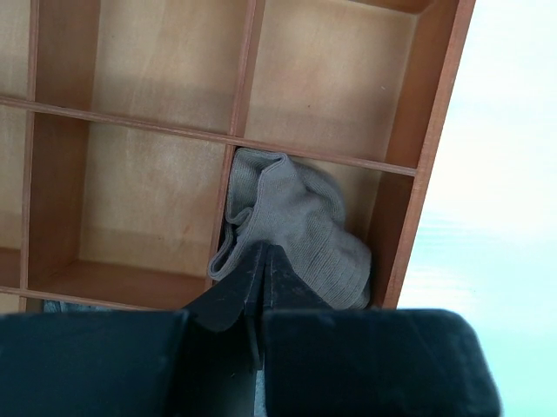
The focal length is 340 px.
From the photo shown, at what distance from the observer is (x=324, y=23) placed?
178 millimetres

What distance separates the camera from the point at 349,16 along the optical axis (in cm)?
17.8

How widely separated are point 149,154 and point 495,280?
0.729ft

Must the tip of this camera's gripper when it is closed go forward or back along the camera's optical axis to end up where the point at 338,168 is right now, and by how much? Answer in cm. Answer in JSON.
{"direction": "forward", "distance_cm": 4.3}

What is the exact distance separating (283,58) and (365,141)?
6.3cm

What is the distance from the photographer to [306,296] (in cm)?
8.7

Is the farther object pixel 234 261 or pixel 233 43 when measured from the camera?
pixel 233 43

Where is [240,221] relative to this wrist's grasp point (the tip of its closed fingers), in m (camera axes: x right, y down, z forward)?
(-0.013, -0.013, 0.006)

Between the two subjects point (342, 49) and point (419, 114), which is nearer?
point (419, 114)

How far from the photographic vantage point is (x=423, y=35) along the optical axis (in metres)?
0.169

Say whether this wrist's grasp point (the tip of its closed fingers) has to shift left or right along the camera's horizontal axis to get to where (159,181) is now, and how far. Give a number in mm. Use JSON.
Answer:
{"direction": "left", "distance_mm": 62}

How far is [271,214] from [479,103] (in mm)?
138

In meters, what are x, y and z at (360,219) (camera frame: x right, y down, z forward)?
(0.046, 0.003, 0.198)

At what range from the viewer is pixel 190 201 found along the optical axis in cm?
19.4

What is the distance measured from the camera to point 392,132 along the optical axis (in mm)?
189

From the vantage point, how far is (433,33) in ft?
0.513

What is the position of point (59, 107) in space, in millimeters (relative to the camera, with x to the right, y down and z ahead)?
(-93, -45, 141)

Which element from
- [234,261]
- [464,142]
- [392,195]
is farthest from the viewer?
[464,142]

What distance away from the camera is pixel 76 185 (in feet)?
0.600

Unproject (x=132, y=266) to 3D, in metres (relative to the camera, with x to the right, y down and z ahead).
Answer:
(-0.087, 0.031, 0.200)

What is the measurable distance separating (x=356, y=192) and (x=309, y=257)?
0.056 meters

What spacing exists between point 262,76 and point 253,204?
0.240 feet

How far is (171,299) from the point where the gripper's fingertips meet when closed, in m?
0.060

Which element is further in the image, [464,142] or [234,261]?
[464,142]

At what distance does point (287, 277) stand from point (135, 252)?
13.1cm

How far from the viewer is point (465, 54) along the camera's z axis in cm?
18.6

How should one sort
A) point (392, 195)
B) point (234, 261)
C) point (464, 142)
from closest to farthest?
point (234, 261)
point (392, 195)
point (464, 142)
